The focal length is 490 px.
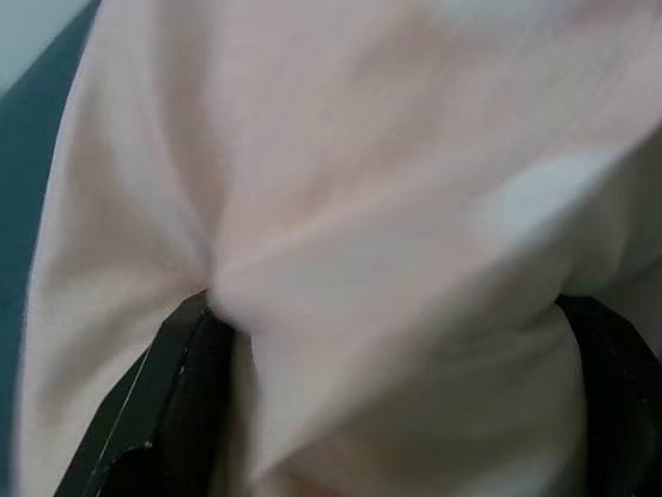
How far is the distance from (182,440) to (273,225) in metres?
0.034

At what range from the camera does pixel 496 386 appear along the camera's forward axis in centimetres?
7.4

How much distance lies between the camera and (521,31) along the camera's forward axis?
64 millimetres

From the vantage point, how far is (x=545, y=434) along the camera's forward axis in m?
0.075

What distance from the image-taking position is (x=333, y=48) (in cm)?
7.5

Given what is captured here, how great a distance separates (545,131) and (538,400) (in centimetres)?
4.1

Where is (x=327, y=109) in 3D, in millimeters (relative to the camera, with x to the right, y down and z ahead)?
(-1, -22, 75)

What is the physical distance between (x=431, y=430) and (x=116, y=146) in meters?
0.090

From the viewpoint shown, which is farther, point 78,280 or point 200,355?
point 78,280

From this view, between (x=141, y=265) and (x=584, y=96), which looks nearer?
(x=584, y=96)

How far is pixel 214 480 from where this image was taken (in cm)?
8.0

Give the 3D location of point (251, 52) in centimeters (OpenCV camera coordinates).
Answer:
(-1.4, -3.5, 8.6)

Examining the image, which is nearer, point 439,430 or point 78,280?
point 439,430

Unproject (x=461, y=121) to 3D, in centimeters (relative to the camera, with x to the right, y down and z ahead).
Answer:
(1.8, -1.8, 6.6)

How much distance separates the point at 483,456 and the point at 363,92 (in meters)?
0.058

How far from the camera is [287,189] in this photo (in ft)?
0.255

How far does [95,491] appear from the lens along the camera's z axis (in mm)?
64

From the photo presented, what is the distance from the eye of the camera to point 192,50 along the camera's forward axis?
97 millimetres

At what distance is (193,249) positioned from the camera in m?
0.093

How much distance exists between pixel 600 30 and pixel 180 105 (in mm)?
78
